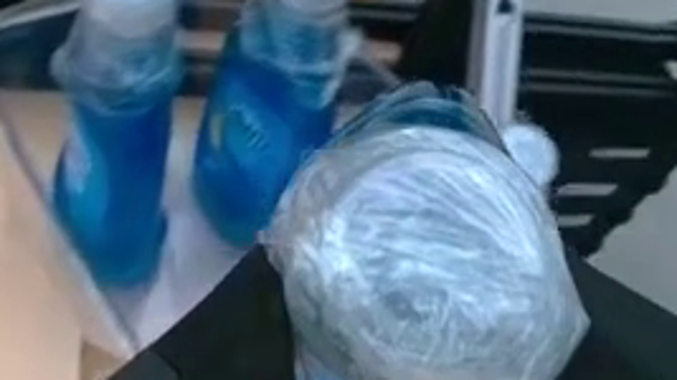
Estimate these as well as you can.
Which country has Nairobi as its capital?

Kenya

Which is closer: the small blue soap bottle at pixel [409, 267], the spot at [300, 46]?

small blue soap bottle at pixel [409, 267]

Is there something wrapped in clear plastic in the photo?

Yes, there is.

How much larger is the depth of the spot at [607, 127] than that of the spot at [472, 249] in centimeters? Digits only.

46.4

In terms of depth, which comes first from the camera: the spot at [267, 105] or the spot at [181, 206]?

spot at [267, 105]

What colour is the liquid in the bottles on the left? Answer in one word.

Blue

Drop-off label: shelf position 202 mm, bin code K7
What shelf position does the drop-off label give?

202 mm

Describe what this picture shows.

A plastic-wrapped object is close to the camera between dark gripper parts, with two bottles of blue liquid standing behind it on the left.

